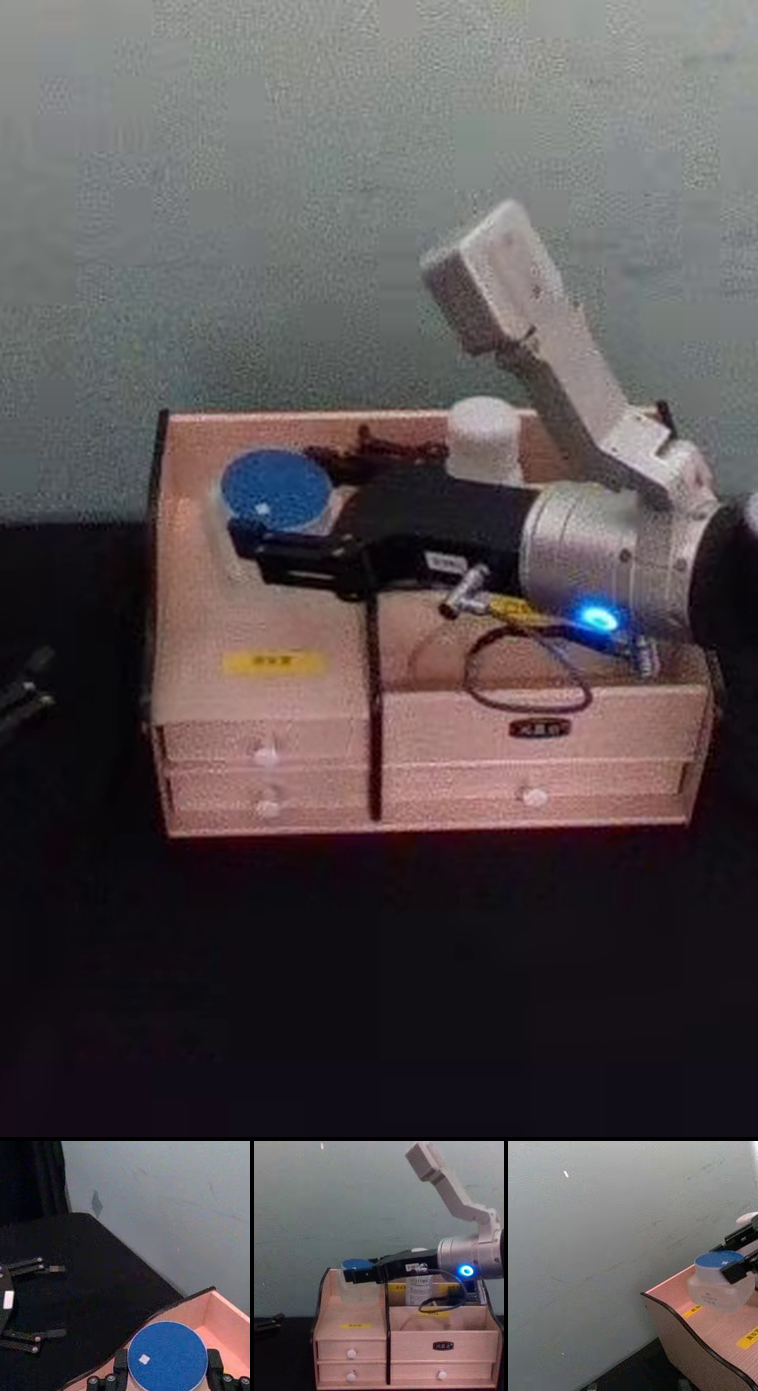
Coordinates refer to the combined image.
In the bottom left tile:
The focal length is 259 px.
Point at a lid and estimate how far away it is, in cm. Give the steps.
Position in the image: (167, 1357)
Opposite edges: (127, 1359), (207, 1359)
Size in the image = 207 - 127 = 80 px
True size ~ 4.7 cm
Depth = focal length * true size / size in the image = 259 * 4.7 / 80 = 15.2 cm
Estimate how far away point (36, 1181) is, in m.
0.787
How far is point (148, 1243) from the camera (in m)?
0.542
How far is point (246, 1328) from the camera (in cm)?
25.5
